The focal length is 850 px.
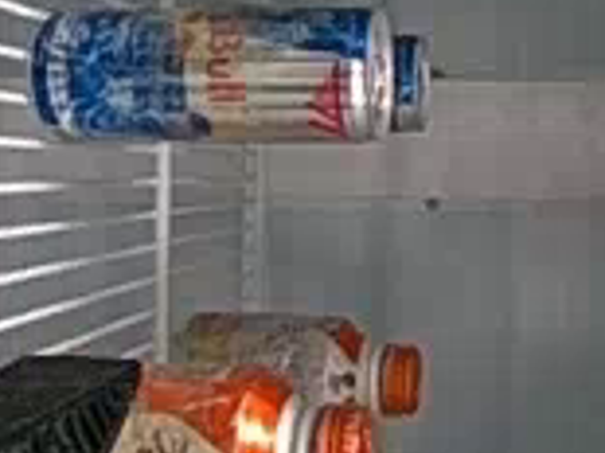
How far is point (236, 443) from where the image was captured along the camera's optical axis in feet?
1.04

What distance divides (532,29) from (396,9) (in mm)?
99

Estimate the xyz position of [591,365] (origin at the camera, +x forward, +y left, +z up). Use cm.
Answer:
(57.7, -20.2, -9.7)

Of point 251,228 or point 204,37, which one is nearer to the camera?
point 204,37

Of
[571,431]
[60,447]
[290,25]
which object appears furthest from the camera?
[571,431]

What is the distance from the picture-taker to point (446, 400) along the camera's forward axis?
1.989 feet

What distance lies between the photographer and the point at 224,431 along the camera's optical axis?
0.32 m

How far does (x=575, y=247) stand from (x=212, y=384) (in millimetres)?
331

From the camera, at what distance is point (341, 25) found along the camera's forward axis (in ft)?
1.03

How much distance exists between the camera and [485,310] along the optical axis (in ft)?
1.95

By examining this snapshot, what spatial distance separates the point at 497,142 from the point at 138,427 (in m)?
0.34

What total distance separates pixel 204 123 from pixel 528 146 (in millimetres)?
307

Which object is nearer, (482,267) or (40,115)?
(40,115)

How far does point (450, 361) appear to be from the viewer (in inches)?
23.84

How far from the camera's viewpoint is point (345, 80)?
31.1cm

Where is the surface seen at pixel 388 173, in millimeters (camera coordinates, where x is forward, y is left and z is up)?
(601, -62, 38)

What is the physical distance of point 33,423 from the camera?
14.8cm

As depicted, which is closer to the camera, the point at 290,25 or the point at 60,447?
the point at 60,447

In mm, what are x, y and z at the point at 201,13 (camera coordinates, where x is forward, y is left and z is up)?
(333, 38, 83)

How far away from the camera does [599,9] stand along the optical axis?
55.3 cm

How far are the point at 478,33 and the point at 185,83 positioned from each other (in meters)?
0.32

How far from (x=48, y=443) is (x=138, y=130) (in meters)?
0.20

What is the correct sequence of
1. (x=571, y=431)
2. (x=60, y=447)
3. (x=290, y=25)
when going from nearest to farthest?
(x=60, y=447) < (x=290, y=25) < (x=571, y=431)
